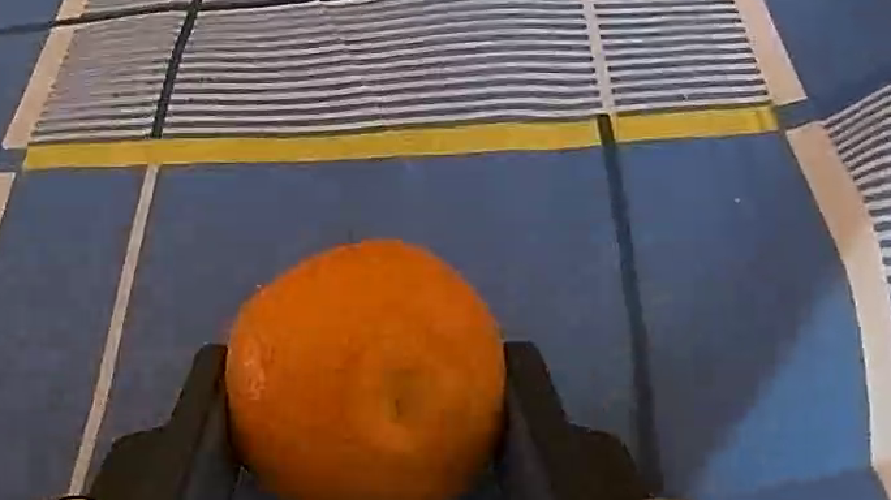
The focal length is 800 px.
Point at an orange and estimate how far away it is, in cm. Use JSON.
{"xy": [364, 380], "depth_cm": 9.6}
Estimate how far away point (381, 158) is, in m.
0.153
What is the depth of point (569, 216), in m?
0.139
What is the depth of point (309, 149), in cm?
15.7
